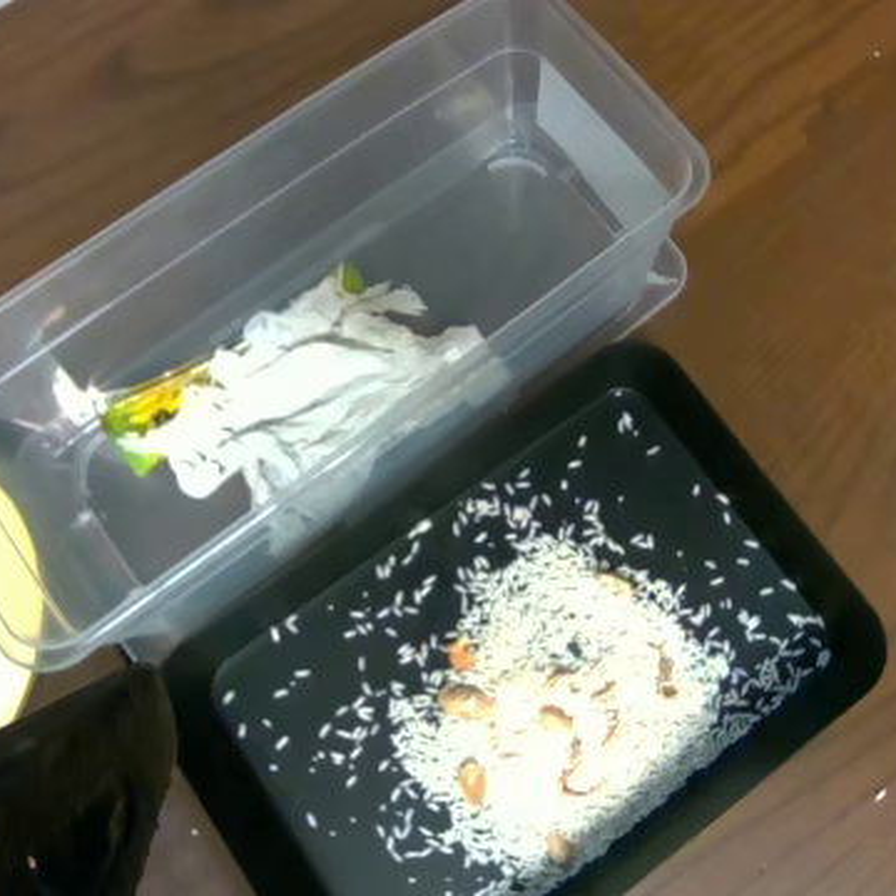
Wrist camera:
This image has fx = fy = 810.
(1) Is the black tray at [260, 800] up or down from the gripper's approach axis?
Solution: It's down in the gripper's frame.
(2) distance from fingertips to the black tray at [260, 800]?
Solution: The black tray at [260, 800] is 32.1 centimetres away.
